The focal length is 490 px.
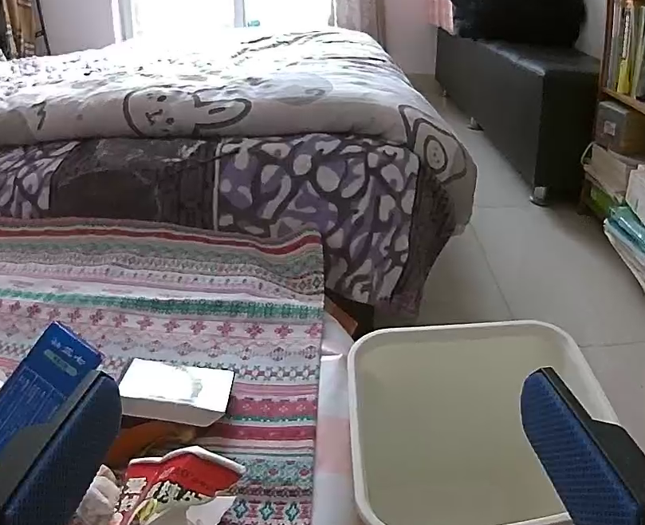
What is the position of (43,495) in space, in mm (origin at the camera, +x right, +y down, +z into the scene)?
(-51, 43, 72)

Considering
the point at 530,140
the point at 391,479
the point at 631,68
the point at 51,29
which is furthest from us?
the point at 51,29

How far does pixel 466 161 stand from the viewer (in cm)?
76.4

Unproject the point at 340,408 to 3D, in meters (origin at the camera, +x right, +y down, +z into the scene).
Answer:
(0.014, 0.118, 0.389)

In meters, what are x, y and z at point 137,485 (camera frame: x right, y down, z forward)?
(-0.120, 0.147, 0.282)

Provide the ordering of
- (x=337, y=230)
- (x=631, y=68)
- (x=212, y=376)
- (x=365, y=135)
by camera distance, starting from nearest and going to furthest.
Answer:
(x=212, y=376) → (x=337, y=230) → (x=365, y=135) → (x=631, y=68)

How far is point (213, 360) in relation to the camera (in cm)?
43.8

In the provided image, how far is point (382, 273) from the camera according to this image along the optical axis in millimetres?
633

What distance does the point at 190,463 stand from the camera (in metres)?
0.281

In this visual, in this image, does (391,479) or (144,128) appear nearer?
(391,479)

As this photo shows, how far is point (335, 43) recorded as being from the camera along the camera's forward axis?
145.1 centimetres

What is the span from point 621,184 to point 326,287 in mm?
795

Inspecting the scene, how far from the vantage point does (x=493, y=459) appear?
1.728 feet

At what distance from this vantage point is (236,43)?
1.466 metres

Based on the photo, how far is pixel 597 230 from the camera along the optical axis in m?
1.165

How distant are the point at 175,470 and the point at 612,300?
3.119 ft

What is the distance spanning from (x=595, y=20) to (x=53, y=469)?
1925 millimetres

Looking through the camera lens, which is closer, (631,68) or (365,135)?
(365,135)

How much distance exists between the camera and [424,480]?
532 mm

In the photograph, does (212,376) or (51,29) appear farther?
(51,29)

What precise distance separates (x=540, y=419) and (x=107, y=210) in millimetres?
671

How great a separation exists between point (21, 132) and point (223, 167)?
0.418m

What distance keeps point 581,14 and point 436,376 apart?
1.679 meters
